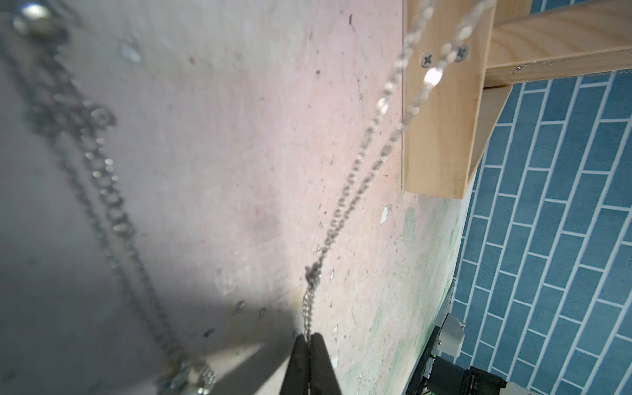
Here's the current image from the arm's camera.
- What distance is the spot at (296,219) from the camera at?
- About 3.3 in.
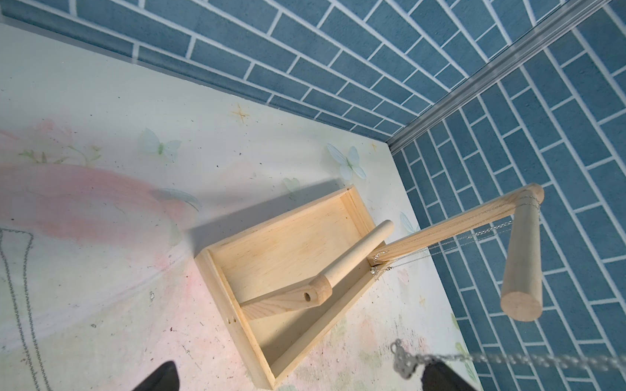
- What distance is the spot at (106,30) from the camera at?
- About 12.0 in.
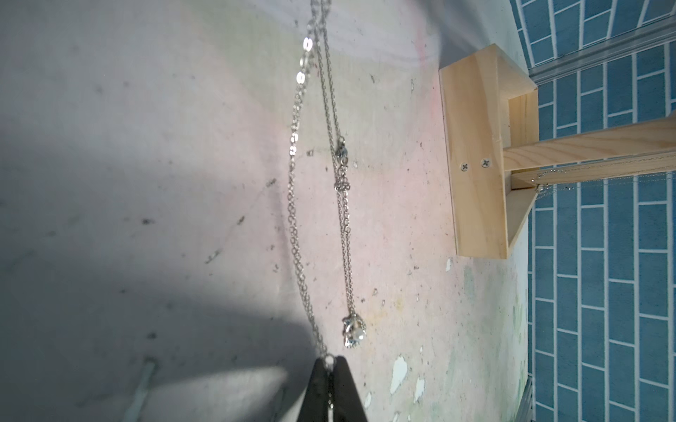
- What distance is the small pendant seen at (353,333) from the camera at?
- About 4.5 in.
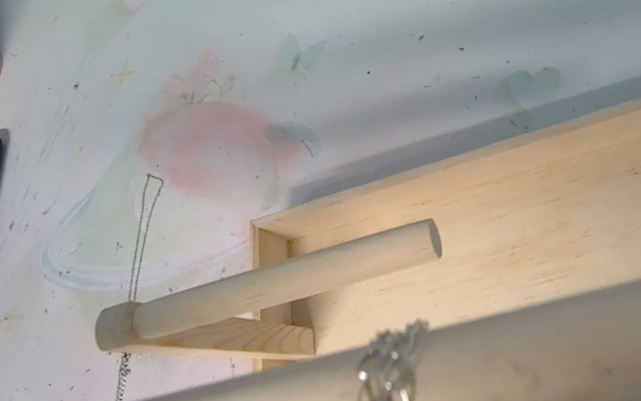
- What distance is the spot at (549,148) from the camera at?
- About 12.3 in.
